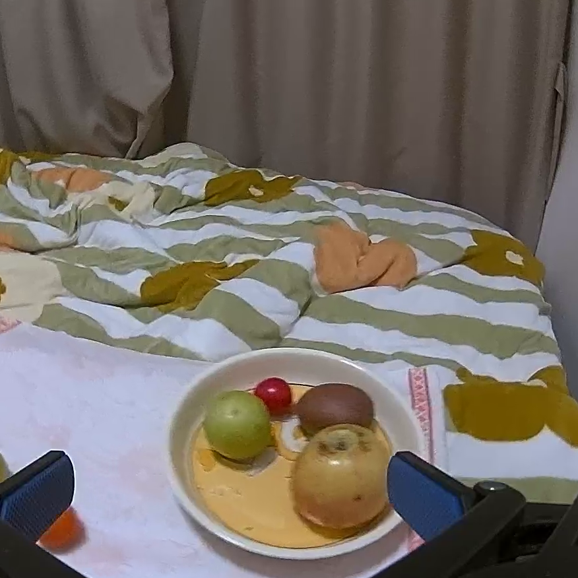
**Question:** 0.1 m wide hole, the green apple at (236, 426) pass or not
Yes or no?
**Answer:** Yes.

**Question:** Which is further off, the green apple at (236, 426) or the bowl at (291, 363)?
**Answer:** Probably the bowl.

